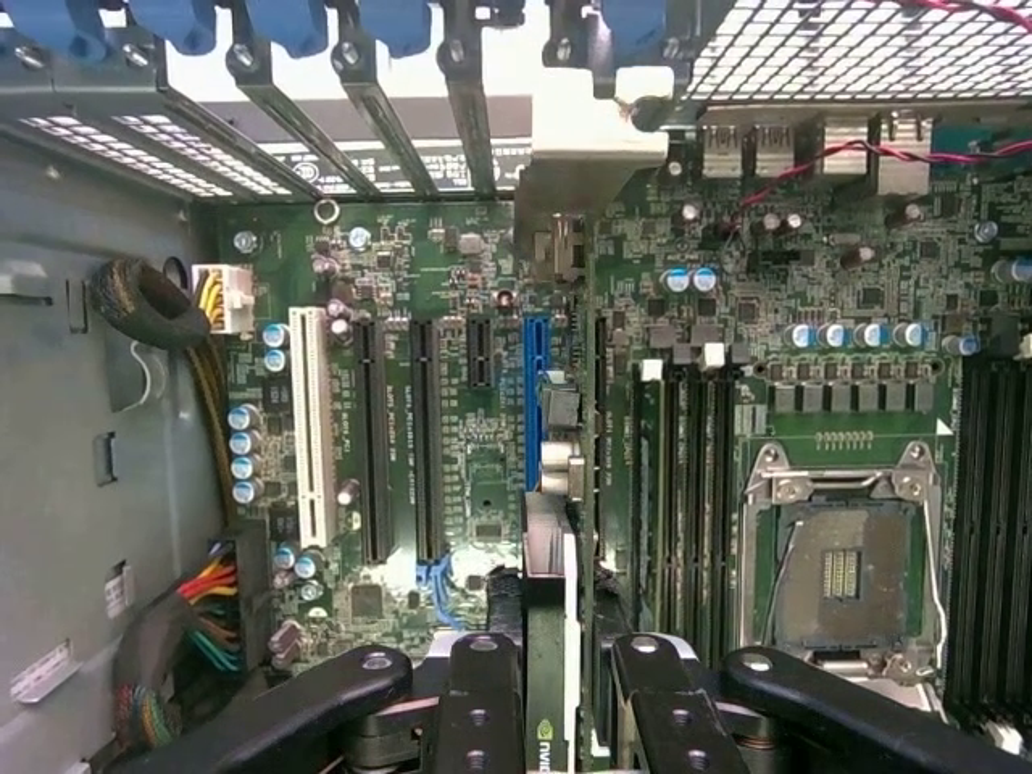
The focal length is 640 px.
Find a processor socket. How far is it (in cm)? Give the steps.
Position in the image: (839, 566)
Endpoints: (739, 552), (927, 552)
Size in the image = 927 - 739 = 188 px
True size ≈ 7.3 cm
Distance = focal length * true size / size in the image = 640 * 7.3 / 188 = 24.9 cm
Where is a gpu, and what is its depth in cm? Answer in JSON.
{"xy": [550, 581], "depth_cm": 13.0}
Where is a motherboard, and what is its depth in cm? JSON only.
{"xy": [484, 482], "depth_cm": 23.9}
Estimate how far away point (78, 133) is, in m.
0.144
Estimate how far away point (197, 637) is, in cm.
20.1
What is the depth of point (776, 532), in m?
0.240
